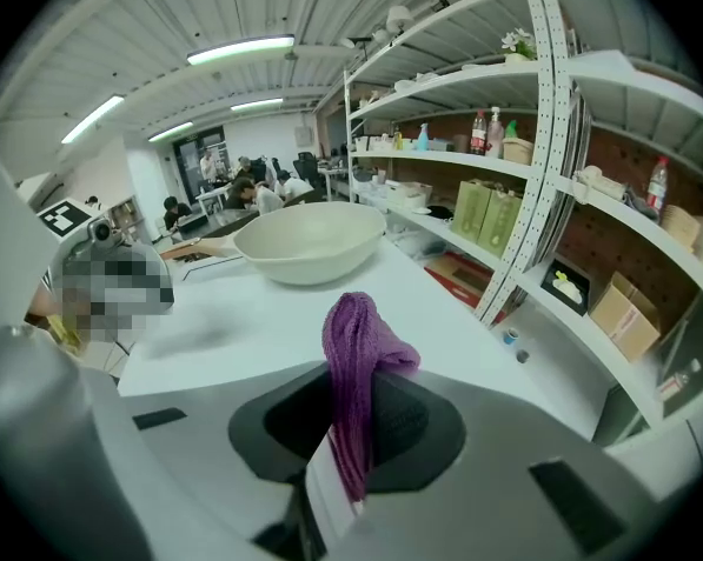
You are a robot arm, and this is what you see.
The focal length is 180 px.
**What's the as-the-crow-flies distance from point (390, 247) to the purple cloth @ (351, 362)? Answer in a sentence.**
Measured in 3D, the distance from point (390, 247) to the purple cloth @ (351, 362) is 372 mm.

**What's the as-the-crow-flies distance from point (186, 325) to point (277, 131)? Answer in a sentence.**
Measured in 3D, the distance from point (186, 325) to point (277, 131) is 6416 mm.

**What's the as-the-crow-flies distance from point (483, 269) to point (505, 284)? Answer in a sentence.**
Measured in 3D, the distance from point (483, 269) to point (505, 284) is 609 mm.

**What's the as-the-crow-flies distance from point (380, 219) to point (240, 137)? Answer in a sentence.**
Measured in 3D, the distance from point (380, 219) to point (240, 137) is 6605 mm.

